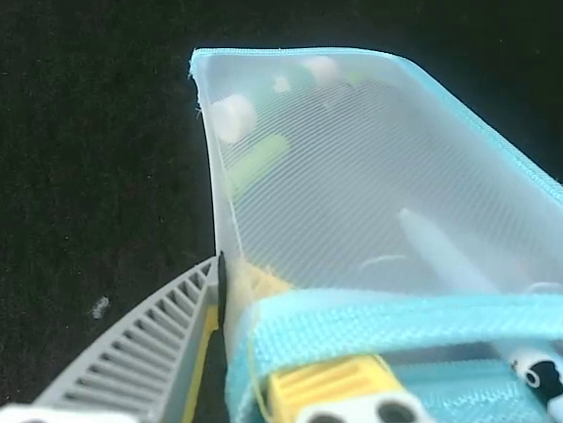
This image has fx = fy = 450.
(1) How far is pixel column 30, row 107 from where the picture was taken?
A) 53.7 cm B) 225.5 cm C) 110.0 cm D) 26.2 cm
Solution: D
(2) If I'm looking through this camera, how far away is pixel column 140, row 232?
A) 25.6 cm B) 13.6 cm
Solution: A
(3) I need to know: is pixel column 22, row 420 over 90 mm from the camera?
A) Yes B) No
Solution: B
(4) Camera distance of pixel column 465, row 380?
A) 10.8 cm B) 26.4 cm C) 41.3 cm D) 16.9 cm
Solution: A
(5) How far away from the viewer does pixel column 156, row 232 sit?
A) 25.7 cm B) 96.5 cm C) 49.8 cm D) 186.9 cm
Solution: A
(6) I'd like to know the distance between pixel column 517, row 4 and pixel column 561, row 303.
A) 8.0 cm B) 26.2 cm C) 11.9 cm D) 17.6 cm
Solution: B
